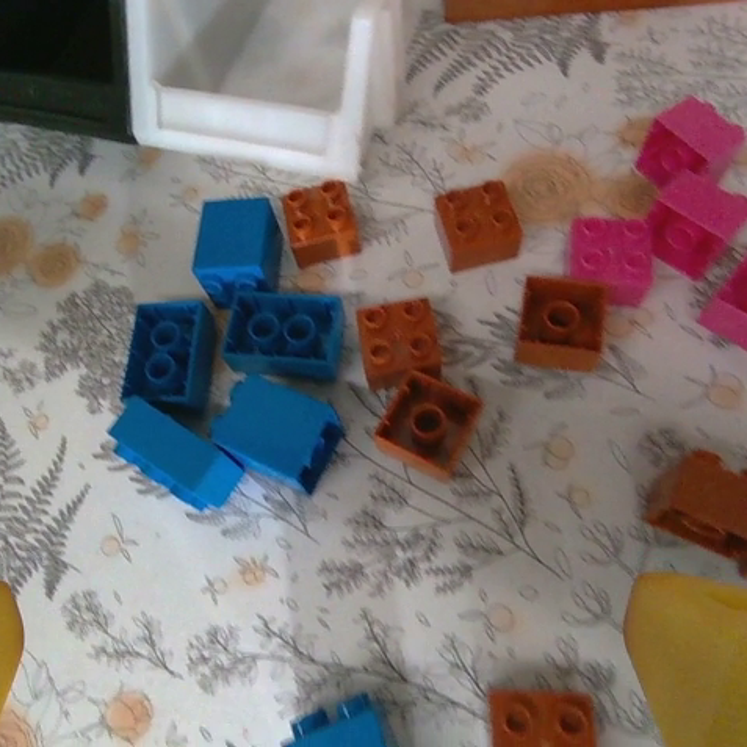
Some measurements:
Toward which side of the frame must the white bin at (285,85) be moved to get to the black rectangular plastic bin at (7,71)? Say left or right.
left
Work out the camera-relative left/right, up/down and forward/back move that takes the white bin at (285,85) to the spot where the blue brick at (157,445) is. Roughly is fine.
left by 4 centimetres; down by 19 centimetres; back by 11 centimetres
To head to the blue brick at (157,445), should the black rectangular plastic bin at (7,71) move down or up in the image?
down
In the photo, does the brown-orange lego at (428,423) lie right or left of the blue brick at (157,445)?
right
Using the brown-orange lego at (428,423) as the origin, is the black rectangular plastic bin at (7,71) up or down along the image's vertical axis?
up
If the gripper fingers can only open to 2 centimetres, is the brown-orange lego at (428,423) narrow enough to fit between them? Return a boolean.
false
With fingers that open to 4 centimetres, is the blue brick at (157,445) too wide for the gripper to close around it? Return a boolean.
false
